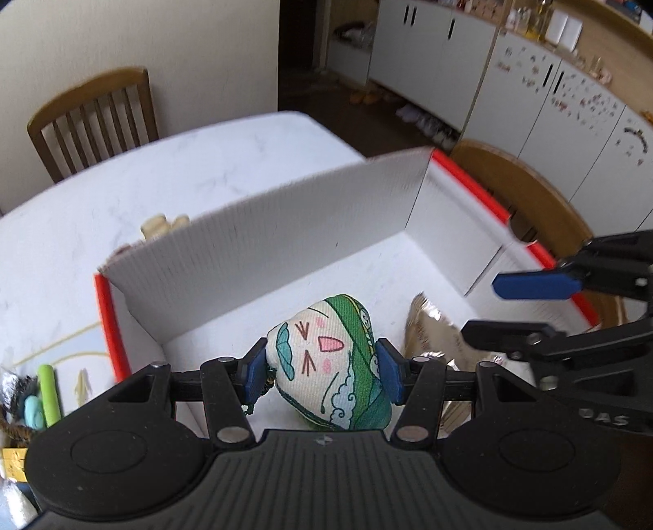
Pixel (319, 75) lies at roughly 237.6 centimeters from the camera.
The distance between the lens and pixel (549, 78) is 100.2 centimeters.
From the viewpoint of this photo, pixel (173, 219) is 31.5 centimeters away.
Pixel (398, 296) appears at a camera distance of 28.0 centimeters.
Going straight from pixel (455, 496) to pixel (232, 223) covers 18.4 centimeters.
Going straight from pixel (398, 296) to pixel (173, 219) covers 25.7 centimeters.
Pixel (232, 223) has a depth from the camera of 18.8 centimeters.
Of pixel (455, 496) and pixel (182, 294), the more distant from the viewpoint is pixel (182, 294).
